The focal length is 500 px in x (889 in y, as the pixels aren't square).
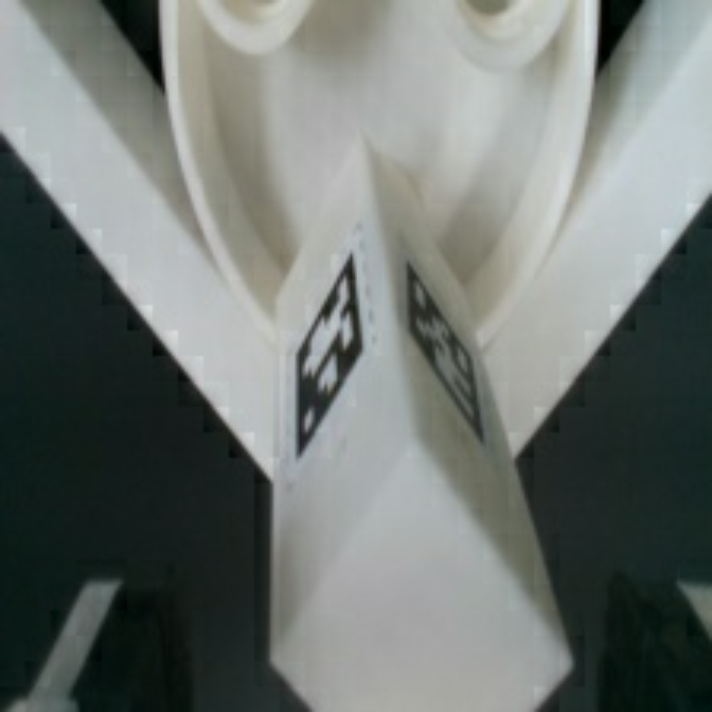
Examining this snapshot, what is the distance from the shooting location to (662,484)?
17.8cm

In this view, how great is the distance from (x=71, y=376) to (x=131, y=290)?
6.1 cm

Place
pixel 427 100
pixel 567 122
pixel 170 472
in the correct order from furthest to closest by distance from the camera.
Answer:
pixel 170 472, pixel 427 100, pixel 567 122

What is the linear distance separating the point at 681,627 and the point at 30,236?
0.19 meters

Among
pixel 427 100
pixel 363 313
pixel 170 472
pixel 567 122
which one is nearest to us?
pixel 363 313

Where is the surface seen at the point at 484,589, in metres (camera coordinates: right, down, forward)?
(0.020, 0.021, 0.080)

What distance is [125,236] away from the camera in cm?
13.2

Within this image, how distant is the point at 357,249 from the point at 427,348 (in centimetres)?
2.4

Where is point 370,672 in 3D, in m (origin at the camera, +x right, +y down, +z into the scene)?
(0.002, 0.031, 0.085)

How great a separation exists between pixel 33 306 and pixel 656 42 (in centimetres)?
19.6

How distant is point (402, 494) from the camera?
0.08 metres

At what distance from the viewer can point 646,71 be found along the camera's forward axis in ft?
0.41

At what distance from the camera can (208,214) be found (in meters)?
0.13

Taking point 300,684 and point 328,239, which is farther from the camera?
point 328,239

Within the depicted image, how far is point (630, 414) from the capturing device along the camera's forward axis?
17.1 cm

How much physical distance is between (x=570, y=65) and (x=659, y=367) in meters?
0.08

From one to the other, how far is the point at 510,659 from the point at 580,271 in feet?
0.23

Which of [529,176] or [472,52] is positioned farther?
[529,176]

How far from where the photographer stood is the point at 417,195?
149mm

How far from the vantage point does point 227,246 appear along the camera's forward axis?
13.7 centimetres

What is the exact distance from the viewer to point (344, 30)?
13.8 cm

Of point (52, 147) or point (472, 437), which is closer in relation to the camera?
point (472, 437)

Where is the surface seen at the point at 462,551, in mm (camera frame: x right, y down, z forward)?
(16, 18, 78)
